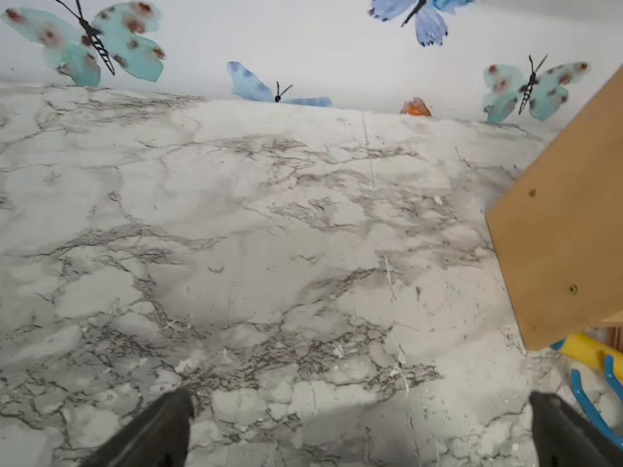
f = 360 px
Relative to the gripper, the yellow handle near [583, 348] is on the right.
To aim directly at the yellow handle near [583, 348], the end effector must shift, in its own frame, down.
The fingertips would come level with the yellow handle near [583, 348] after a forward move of 16.7 cm.
